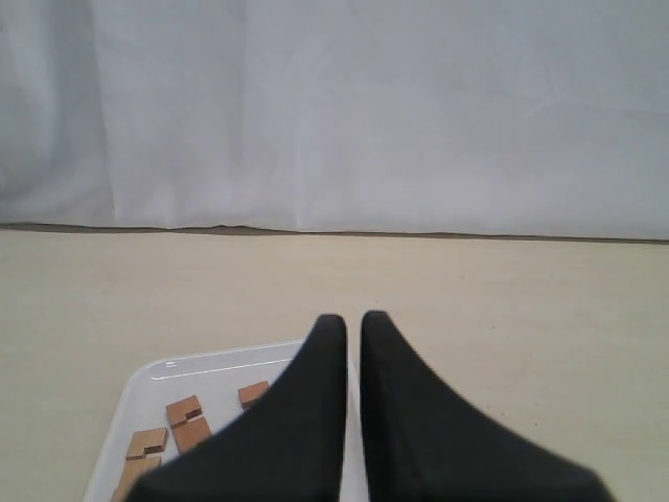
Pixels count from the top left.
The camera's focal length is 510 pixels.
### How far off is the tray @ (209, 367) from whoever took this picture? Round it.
47 centimeters

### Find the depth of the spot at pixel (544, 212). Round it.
65 centimeters

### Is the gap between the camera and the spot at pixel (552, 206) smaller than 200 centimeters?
yep

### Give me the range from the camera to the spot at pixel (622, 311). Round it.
51 centimeters

